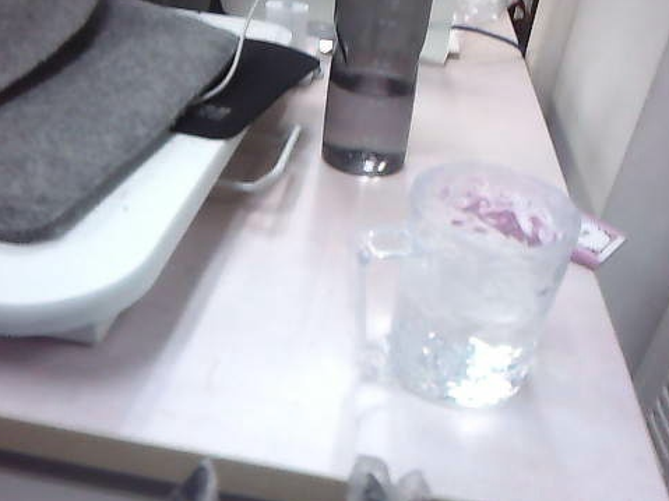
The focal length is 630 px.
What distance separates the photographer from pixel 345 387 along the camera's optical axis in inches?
12.65

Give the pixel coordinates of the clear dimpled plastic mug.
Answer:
(479,285)

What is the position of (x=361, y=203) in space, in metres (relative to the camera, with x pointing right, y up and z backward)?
(0.020, 0.036, -0.475)

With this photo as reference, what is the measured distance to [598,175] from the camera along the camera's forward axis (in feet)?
1.815

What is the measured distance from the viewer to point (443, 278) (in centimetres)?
27.6

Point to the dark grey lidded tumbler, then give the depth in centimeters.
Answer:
(375, 42), 46.0 centimeters

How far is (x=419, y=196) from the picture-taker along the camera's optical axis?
295mm

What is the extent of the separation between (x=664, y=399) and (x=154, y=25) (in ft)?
1.642

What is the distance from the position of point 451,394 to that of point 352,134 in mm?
247

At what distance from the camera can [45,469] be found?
298 mm

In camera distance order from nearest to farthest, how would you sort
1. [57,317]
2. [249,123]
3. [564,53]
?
[57,317] → [249,123] → [564,53]

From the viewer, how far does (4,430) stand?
0.970 ft

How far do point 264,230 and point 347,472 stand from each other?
19.4 centimetres

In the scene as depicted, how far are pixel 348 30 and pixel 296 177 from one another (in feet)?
0.388

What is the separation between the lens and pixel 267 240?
0.422 m

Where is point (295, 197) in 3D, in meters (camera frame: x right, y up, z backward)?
(-0.029, 0.040, -0.473)

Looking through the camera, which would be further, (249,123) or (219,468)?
(249,123)

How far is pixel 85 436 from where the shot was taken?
0.948 ft

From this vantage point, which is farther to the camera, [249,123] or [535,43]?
[535,43]
